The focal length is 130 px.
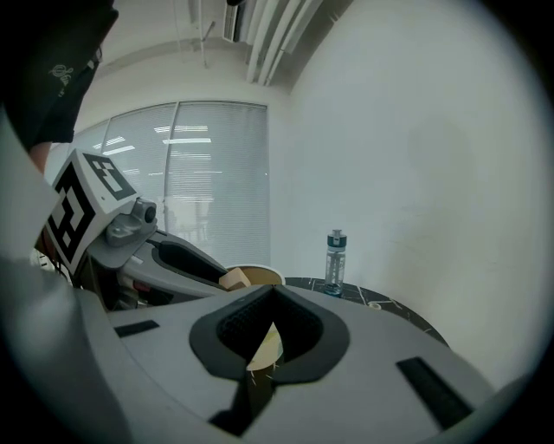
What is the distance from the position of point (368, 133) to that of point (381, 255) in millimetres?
601

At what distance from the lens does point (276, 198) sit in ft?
4.519

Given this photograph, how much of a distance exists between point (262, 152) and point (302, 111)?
607 mm

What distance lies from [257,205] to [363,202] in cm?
100.5

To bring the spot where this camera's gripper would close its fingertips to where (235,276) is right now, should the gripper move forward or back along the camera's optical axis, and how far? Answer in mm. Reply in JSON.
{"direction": "forward", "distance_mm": 26}

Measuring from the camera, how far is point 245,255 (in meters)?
1.357

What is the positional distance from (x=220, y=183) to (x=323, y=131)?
1.047 meters

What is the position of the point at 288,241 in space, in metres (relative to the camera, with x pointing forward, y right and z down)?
(1.421, 0.133, 0.232)

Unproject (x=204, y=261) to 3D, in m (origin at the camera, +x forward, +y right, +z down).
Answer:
(0.140, -0.085, 0.049)

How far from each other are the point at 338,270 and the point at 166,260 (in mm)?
481

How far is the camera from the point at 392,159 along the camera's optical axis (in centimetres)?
42.3

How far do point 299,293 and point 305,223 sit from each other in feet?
3.495

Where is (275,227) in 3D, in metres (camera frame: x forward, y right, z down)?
(1.391, -0.010, 0.077)

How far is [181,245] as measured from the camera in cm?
13.6

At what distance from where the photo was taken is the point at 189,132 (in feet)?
3.610

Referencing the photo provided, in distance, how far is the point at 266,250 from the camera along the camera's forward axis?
4.660 feet

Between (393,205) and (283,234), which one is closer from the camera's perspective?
(393,205)

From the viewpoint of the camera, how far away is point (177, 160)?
3.586 ft

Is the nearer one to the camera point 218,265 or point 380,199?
point 218,265

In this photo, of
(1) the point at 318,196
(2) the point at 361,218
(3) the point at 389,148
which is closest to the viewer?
(3) the point at 389,148

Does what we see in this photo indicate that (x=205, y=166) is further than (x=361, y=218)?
Yes

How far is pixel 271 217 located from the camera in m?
1.376

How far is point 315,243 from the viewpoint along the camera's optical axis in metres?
0.990

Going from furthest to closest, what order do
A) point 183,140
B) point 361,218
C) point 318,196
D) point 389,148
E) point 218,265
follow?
point 183,140 → point 318,196 → point 361,218 → point 389,148 → point 218,265

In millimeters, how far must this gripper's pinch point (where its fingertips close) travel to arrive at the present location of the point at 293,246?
1268

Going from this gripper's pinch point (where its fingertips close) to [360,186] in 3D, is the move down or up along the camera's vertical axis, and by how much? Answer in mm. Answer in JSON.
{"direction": "up", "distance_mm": 233}

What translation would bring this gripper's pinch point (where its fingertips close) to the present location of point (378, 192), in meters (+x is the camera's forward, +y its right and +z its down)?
(0.404, 0.481, -0.185)
